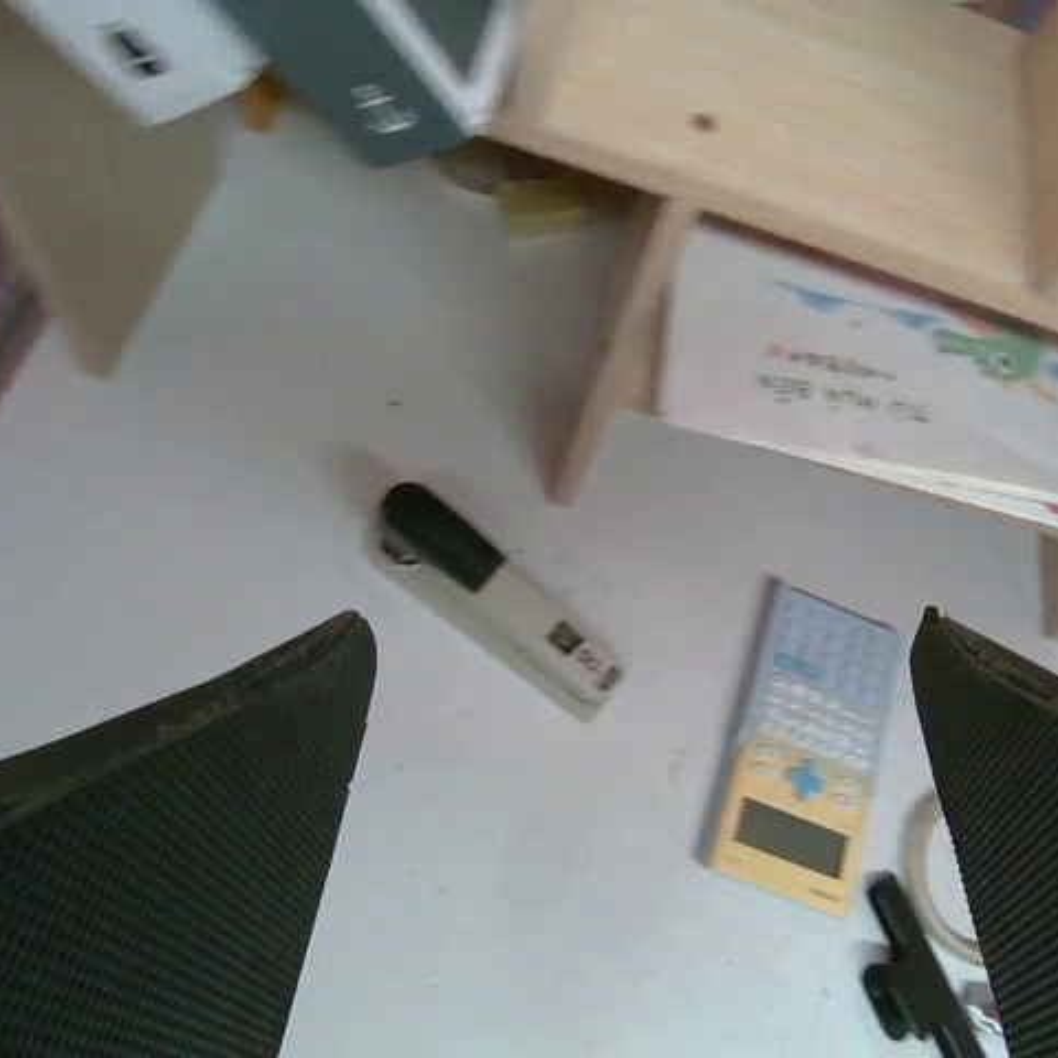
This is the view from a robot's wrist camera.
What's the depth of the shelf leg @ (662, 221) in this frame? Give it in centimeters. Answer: 29 centimeters
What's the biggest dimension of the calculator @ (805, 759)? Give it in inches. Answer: 6 inches
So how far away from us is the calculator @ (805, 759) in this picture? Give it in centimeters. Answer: 46 centimeters
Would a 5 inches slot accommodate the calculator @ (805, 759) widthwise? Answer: yep
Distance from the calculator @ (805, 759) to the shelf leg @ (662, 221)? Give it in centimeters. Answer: 29 centimeters
